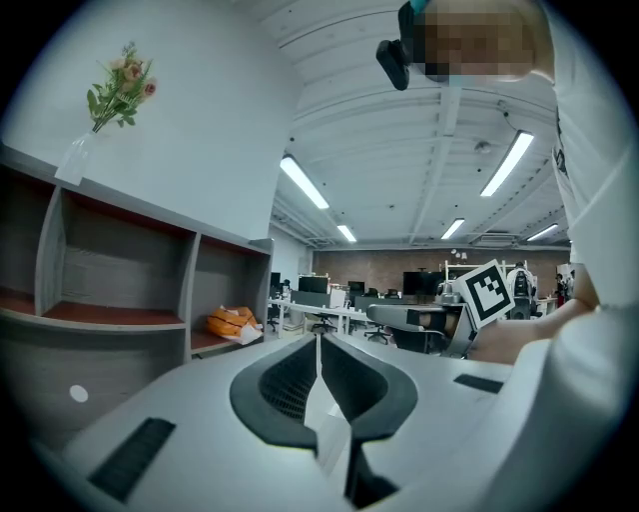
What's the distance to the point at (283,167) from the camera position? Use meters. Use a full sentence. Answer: Seen from the camera, the point at (283,167) lies at a depth of 1.608 m.
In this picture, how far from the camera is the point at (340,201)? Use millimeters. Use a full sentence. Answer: Measured from the camera, the point at (340,201) is 3099 mm away.
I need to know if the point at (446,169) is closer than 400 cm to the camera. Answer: yes
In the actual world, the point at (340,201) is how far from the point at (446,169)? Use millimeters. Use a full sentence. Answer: Measured in 3D, the distance from the point at (340,201) to the point at (446,169) is 2047 mm.
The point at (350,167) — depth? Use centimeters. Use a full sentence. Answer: Measured from the camera, the point at (350,167) is 209.8 cm away.
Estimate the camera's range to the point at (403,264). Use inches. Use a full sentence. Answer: The depth of the point at (403,264) is 170.1 in.
